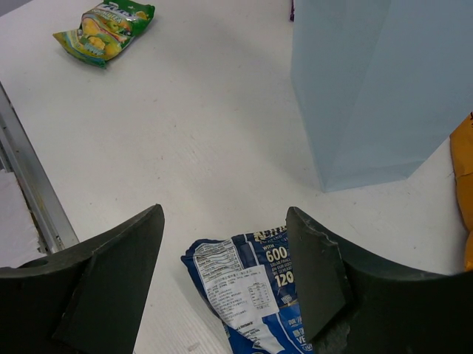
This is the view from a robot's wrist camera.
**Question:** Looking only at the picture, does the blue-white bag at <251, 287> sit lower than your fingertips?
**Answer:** Yes

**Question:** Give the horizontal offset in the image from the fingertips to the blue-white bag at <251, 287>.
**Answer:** 2 centimeters to the right

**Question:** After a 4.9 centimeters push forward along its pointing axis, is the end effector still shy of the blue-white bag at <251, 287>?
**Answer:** No

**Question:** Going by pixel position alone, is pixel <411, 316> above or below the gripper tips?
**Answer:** Below

